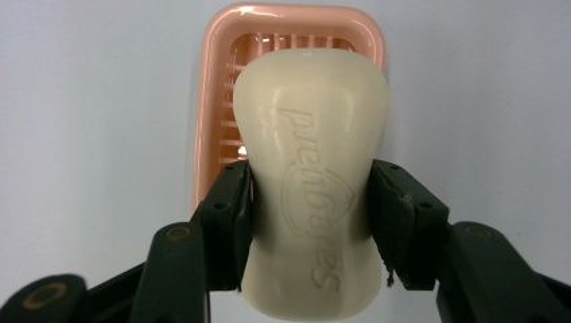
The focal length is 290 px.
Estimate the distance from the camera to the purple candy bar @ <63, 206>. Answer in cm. No purple candy bar in this image.
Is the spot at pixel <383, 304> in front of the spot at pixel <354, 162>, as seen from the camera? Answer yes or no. No.
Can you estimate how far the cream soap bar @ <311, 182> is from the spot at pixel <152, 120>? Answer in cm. 13.9 centimeters.
